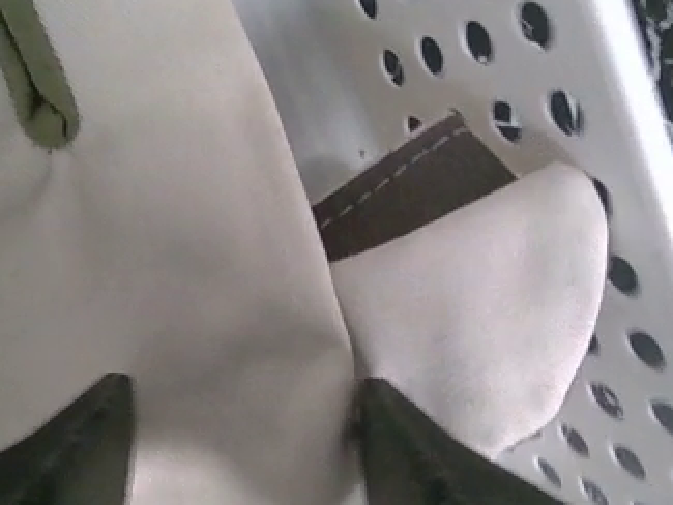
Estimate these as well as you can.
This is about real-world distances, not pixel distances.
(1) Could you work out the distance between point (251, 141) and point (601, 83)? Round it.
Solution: About 5cm.
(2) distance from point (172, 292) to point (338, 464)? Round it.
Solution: About 4cm.
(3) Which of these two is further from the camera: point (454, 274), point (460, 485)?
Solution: Point (454, 274).
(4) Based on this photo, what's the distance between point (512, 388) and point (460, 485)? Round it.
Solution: About 5cm.
